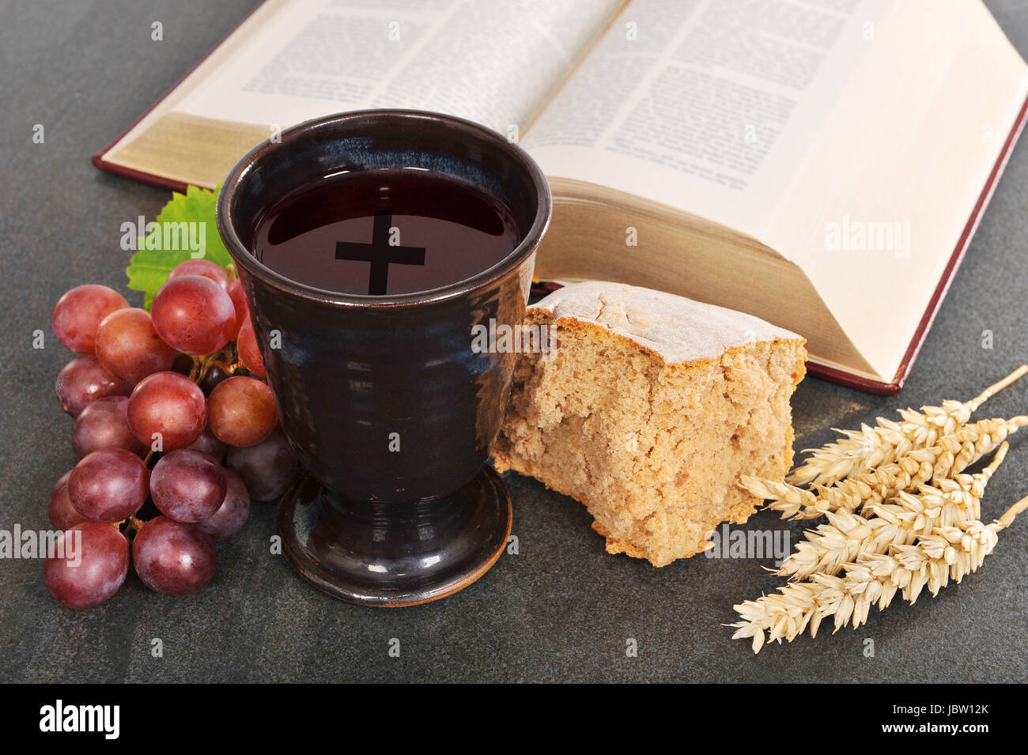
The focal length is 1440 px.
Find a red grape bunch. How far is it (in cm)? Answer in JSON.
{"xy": [160, 436], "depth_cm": 43.4}
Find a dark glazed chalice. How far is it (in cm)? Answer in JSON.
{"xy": [387, 364], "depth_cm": 38.6}
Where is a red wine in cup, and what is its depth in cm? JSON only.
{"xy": [383, 232], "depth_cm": 41.2}
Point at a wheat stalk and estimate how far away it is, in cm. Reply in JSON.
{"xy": [890, 523], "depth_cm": 44.6}
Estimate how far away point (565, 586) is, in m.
0.456
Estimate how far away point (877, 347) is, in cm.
51.8
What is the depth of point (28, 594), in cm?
44.9
